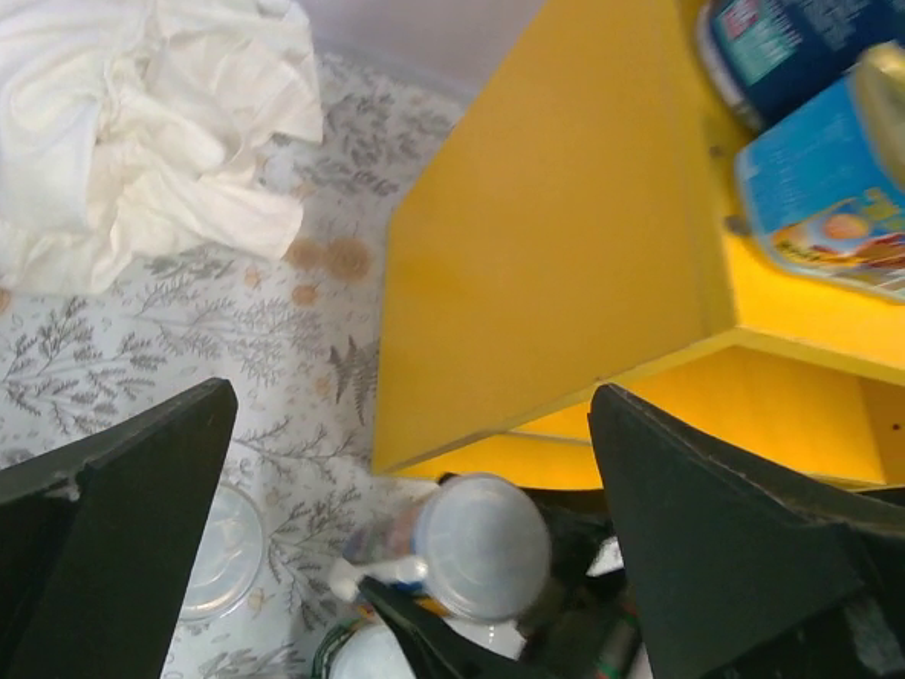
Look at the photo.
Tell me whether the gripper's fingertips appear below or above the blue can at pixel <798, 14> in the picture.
below
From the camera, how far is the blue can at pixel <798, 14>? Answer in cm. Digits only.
18
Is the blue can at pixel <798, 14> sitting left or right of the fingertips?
right
